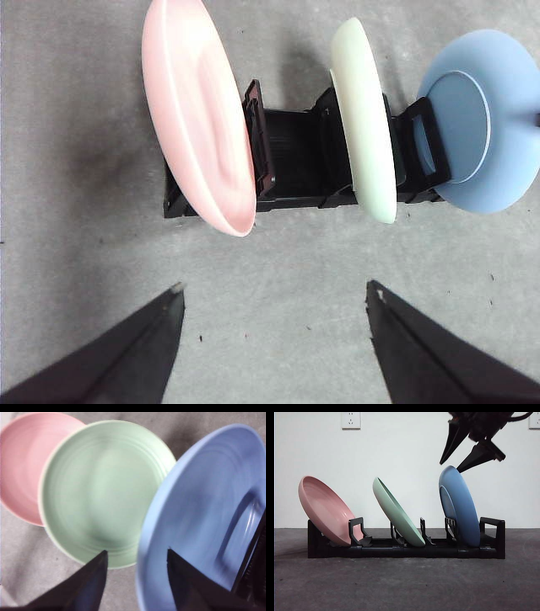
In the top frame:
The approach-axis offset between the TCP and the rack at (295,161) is 317 millimetres.
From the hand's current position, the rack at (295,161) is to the right.
